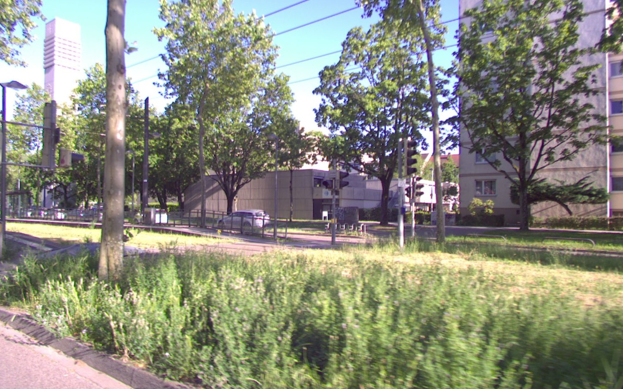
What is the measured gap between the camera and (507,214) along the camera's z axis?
37310 millimetres

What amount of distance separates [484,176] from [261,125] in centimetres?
2119

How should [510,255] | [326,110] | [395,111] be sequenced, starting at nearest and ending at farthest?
[510,255]
[326,110]
[395,111]

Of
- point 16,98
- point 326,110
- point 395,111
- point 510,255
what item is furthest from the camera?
point 16,98

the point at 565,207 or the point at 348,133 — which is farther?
the point at 348,133

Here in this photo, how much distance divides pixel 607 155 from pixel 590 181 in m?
2.00

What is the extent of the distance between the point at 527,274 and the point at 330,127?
2362 centimetres

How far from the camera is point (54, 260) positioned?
10779 millimetres

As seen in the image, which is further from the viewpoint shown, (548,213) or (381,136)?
(548,213)

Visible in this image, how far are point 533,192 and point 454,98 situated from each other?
9444mm

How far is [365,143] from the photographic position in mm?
34667

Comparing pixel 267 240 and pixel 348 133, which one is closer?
pixel 267 240

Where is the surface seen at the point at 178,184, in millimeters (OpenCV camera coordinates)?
(-18509, -1339, 58771)

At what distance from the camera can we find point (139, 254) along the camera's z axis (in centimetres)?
1223

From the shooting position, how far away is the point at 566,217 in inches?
1313

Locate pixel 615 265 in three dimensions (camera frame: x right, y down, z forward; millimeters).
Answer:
(6745, 1542, 10222)

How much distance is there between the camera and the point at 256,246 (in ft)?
50.9

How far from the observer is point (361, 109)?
107ft

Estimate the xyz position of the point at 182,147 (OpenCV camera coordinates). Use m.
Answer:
(-15.46, -5.44, 50.63)

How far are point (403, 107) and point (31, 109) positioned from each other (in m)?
32.1

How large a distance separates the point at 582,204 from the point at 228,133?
33.1 metres

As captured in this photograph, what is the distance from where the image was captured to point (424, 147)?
1201 inches

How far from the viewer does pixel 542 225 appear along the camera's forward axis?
31.4 metres
